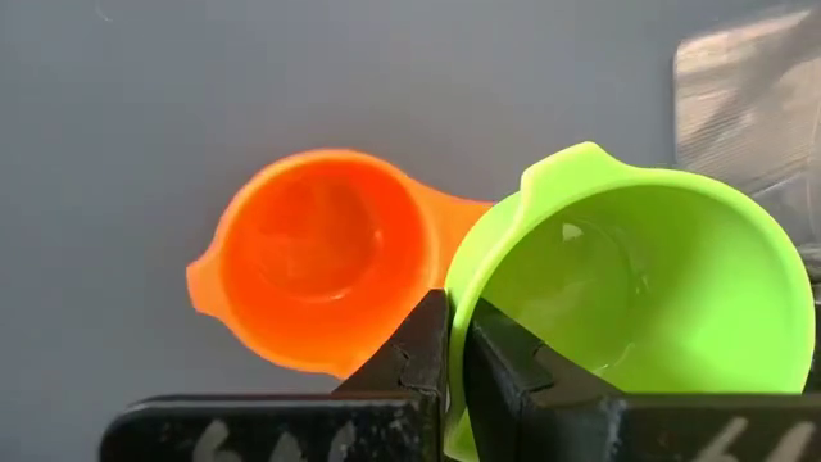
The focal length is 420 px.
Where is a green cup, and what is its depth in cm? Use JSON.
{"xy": [631, 258], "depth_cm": 12.4}
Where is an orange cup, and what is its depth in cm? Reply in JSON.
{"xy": [326, 257], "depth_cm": 19.9}
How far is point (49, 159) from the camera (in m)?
0.158
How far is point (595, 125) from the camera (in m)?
0.249
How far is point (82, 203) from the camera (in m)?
0.166
